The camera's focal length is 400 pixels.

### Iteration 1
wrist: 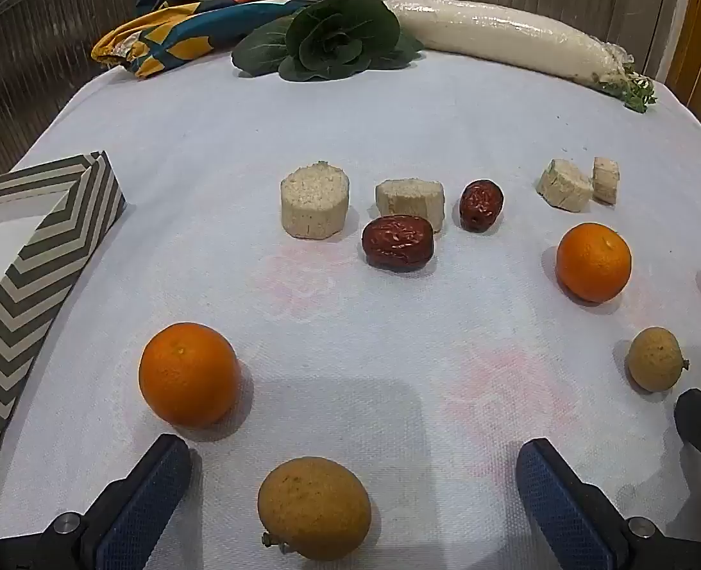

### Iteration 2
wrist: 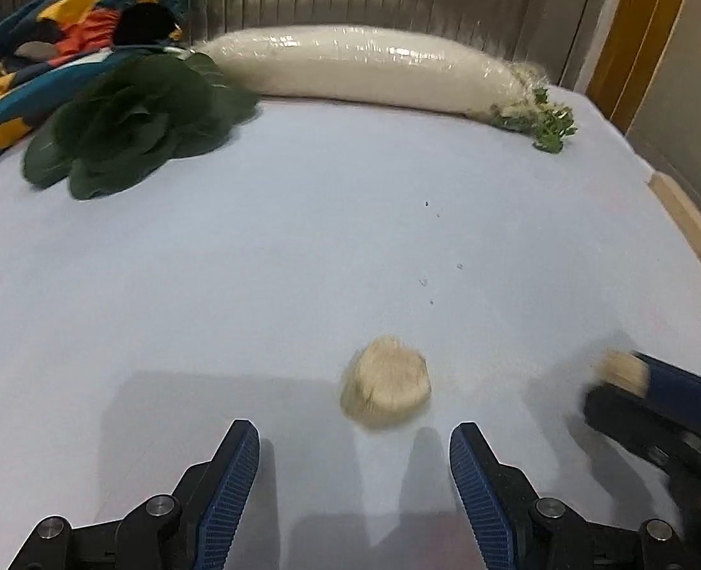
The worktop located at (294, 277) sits 17.8 centimetres from the camera.
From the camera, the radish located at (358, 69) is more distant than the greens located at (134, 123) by 5.4 centimetres.
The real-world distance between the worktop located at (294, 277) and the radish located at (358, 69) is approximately 20.3 centimetres.
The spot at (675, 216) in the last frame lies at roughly 28.5 centimetres from the camera.
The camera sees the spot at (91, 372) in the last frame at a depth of 13.5 centimetres.
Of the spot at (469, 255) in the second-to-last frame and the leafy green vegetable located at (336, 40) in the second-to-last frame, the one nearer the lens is the spot at (469, 255) in the second-to-last frame.
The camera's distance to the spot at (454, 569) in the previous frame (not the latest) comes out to 8.4 centimetres.
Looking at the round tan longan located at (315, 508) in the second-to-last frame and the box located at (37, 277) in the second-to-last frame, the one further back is the box.
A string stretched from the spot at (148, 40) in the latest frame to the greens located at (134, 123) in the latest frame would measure 20.1 centimetres.
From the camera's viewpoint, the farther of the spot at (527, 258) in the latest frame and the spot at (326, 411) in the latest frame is the spot at (527, 258) in the latest frame.
